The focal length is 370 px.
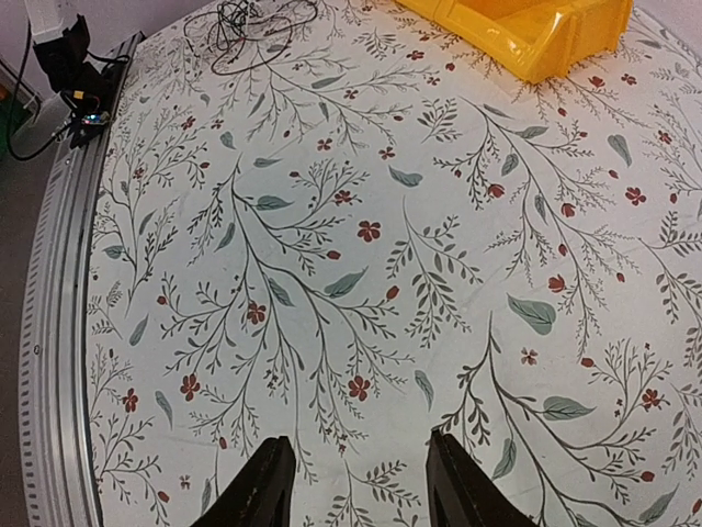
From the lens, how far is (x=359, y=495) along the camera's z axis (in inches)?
7.37

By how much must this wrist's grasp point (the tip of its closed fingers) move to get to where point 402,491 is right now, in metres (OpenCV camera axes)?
(0.027, 0.077, 0.090)

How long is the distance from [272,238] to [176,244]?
0.094 m

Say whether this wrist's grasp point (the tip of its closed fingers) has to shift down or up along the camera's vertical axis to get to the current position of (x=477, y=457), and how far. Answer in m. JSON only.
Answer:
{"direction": "down", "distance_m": 0.057}

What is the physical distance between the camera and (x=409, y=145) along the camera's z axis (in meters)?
0.278

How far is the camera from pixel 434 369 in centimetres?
20.8

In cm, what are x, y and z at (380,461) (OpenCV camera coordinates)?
(1.6, 11.4, 19.3)

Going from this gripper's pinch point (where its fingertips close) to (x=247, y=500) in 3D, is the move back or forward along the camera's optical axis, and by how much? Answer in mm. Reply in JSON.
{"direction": "back", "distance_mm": 30}

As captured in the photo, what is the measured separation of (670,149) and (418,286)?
0.808 ft

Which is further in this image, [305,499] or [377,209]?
[377,209]

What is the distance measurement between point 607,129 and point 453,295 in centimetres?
19.5

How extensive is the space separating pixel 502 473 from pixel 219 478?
0.176 meters

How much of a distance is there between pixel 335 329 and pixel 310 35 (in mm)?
342

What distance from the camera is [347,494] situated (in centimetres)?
18.9

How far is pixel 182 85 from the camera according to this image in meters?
0.407

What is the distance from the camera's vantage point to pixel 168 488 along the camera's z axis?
211 millimetres

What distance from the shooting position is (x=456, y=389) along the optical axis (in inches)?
7.90

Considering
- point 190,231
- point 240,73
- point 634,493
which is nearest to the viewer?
point 634,493

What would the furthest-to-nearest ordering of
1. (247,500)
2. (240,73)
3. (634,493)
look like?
(240,73) → (634,493) → (247,500)

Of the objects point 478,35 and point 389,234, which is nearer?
point 389,234

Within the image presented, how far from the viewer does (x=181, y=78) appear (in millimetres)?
417

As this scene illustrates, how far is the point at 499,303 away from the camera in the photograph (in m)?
0.214

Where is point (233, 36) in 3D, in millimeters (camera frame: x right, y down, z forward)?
(-163, -306, 431)

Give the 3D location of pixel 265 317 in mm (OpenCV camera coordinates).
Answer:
(-59, 38, 247)

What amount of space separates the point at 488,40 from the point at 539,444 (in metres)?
0.303

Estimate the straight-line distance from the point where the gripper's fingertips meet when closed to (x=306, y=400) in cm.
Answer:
13.2

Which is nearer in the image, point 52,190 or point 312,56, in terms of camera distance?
point 312,56
